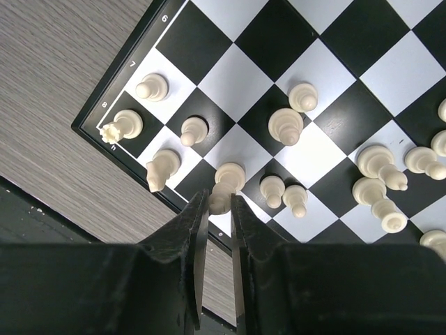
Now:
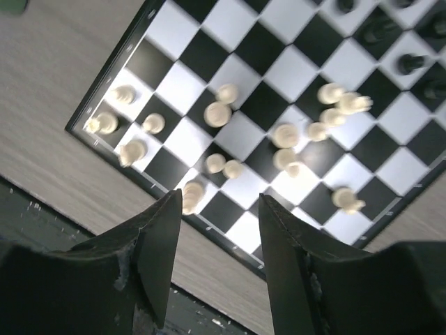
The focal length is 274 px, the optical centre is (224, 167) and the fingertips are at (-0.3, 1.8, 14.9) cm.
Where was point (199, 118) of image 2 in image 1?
[258, 128]
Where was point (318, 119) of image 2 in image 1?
[428, 145]
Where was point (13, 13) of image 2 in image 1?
out of view
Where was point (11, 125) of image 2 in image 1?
[1, 112]
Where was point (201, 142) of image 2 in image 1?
[256, 159]
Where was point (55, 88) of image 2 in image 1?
[57, 66]
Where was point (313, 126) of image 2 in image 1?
[418, 153]
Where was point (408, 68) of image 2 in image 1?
out of view
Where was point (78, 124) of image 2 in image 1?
[90, 120]
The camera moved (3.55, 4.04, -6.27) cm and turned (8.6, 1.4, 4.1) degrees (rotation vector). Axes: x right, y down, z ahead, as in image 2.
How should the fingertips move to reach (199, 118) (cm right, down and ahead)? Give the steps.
Match in image 1: (258, 128)
Lens distortion: small
Corrected for the turn = (258, 128) rotated by (-8.6, -1.4, -4.1) degrees = (250, 167)
Disparity in x = 250 - 199 = 51 px
Pixels from centre = 250 - 224 = 26 px
Depth = (focal length * move right - pixels from centre * move ahead) / disparity = (274 * 3.55 - 26 * (-6.27)) / 51 = (972.7 - (-163.02)) / 51 = 1135.72 / 51 = 22.3 cm
Right of the camera = (x - centre x) * depth / focal length = (199 - 224) * 22.3 / 274 = -2.0 cm
Down from the camera = (y - centre y) * depth / focal length = (118 - 167) * 22.3 / 274 = -4.0 cm
Offset = (right, down, depth) - fingertips = (-2.0, -4.0, 22.3) - (-0.3, 1.8, 14.9) = (-1.7, -5.8, 7.4) cm
Would closing now pinch that exact spot? no
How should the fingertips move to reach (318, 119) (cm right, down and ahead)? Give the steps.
Match in image 1: (428, 145)
Lens distortion: small
Corrected for the turn = (428, 145) rotated by (-8.6, -1.4, -4.1) degrees = (416, 172)
Disparity in x = 416 - 318 = 98 px
Pixels from centre = 416 - 224 = 192 px
Depth = (focal length * move right - pixels from centre * move ahead) / disparity = (274 * 3.55 - 192 * (-6.27)) / 98 = (972.7 - (-1203.84)) / 98 = 2176.54 / 98 = 22.2 cm
Right of the camera = (x - centre x) * depth / focal length = (318 - 224) * 22.2 / 274 = 7.6 cm
Down from the camera = (y - centre y) * depth / focal length = (119 - 167) * 22.2 / 274 = -3.9 cm
Offset = (right, down, depth) - fingertips = (7.6, -3.9, 22.2) - (-0.3, 1.8, 14.9) = (7.9, -5.7, 7.3) cm
Would closing now pinch that exact spot? no
